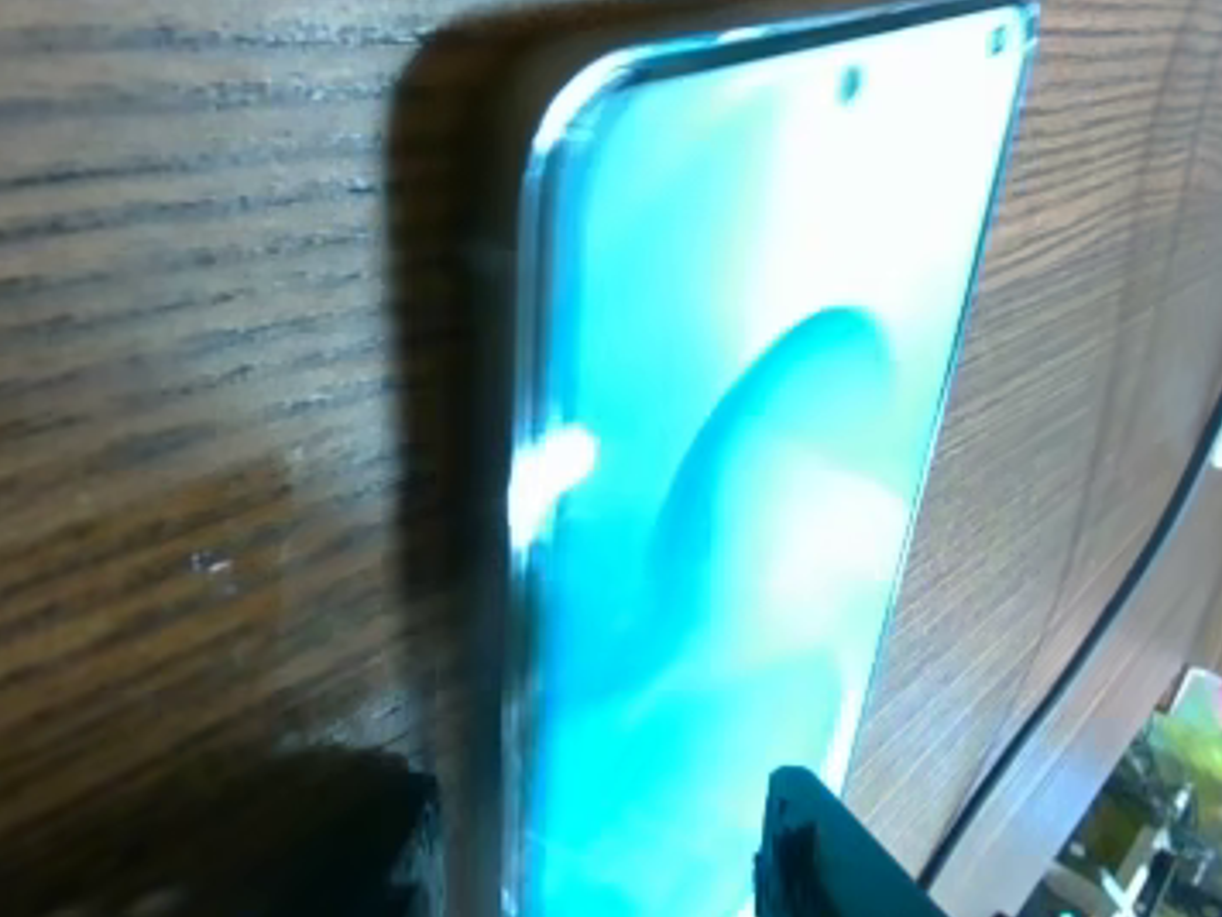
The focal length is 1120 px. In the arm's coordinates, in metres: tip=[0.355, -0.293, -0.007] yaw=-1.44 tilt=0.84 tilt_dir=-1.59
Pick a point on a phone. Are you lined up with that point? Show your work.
Phone: pixel (750, 190)
Spot straight below the gripper: (565, 803)
Error right in the image ~ 0.020 m
Error up in the image ~ 0.051 m
Image right, in the arm's axes = (cos(yaw), sin(yaw)) = (cos(-1.44), sin(-1.44)) = (0.130, -0.991)
Image up, in the arm's axes = (-sin(yaw), cos(yaw)) = (0.991, 0.130)
Move = error right * image right + error up * image up = 0.020 * (0.130, -0.991) + 0.051 * (0.991, 0.130) = (0.053, -0.013) m
New position = tip + move = (0.355, -0.293) + (0.053, -0.013) = (0.408, -0.306) m
Length of the move = sqrt(0.053**2 + (-0.013)**2) = 0.055 m
Lined up (within 0.02 m)? 0.055 >= 0.02, so no
